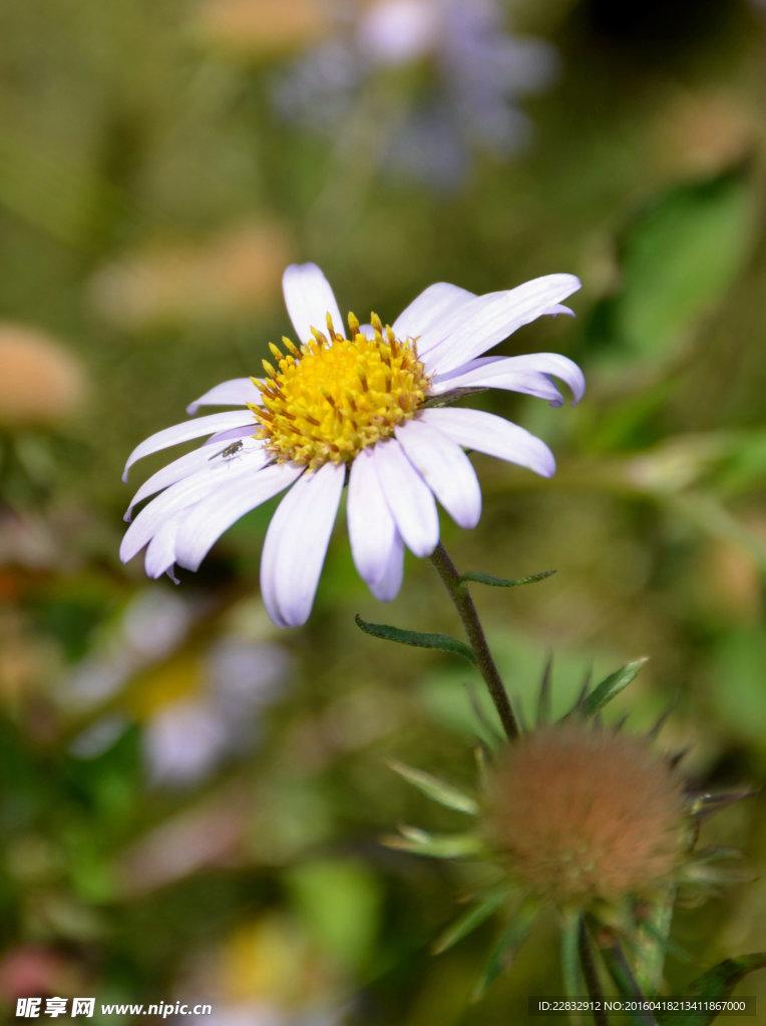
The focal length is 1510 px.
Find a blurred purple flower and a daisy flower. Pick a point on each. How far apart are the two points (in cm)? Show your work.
Blurred purple flower: at (188, 713), depth ≈ 23.7 cm
Daisy flower: at (350, 436), depth ≈ 12.7 cm
Offset across the image ≈ 4.7 cm
Depth offset = 23.7 − 12.7 = 11.0 cm
Straight-line distance = √(offset across the image² + depth offset²) = √(4.7² + 11.0²) = 12.0 cm
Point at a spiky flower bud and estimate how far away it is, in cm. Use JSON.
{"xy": [588, 816], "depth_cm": 11.7}
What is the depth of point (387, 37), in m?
0.25
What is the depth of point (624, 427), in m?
0.18
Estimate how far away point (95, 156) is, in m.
0.30
